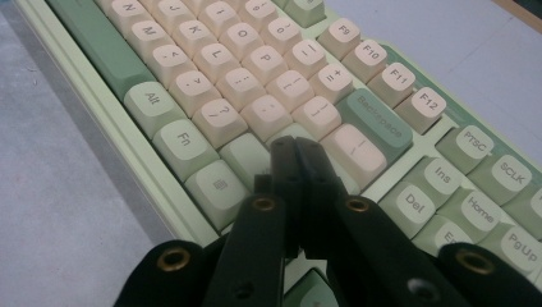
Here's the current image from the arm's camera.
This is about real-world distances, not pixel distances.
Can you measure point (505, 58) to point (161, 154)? 294 millimetres
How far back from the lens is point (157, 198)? 104 millimetres
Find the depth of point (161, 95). 115 millimetres
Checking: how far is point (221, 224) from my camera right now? 100 millimetres
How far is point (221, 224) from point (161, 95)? 59 millimetres
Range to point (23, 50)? 145 millimetres
